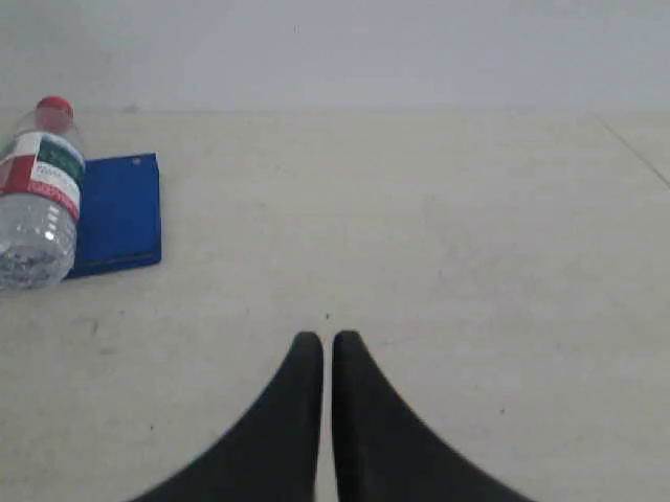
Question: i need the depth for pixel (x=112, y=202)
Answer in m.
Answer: The depth is 0.456 m.

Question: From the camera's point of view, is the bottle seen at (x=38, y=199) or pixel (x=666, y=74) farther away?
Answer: Pixel (x=666, y=74) lies farther out.

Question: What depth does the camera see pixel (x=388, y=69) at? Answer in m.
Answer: I'd say 0.627 m.

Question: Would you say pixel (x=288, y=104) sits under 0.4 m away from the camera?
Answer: no

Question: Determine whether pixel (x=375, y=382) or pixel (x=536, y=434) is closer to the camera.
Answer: Looks like pixel (x=375, y=382).

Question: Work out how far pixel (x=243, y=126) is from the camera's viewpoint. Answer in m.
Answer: It's roughly 0.625 m from the lens.

